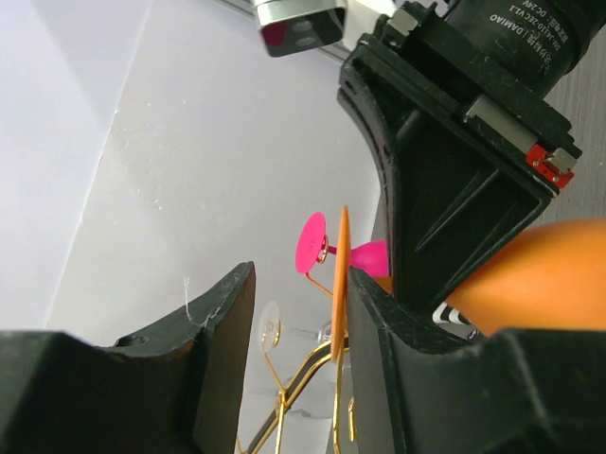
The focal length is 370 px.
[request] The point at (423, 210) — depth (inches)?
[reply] 6.3 inches
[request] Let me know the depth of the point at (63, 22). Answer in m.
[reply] 0.644 meters
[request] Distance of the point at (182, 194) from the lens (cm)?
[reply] 71.9 centimeters
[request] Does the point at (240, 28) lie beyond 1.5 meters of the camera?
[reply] Nope
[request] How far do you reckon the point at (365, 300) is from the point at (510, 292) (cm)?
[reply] 9.0 centimeters
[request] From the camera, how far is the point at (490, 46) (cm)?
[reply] 14.1 centimeters
